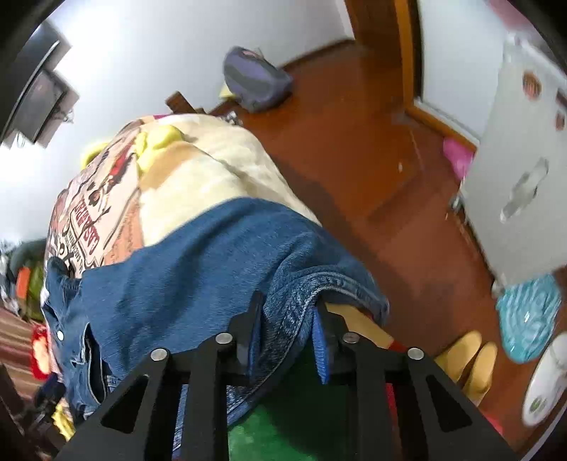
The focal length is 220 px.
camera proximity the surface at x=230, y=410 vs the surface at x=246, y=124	The surface at x=230, y=410
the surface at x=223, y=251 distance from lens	15 cm
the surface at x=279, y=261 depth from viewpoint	13 cm
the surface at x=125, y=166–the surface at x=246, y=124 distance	97 cm
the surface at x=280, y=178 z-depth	36 cm
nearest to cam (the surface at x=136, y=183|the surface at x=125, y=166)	The surface at x=136, y=183
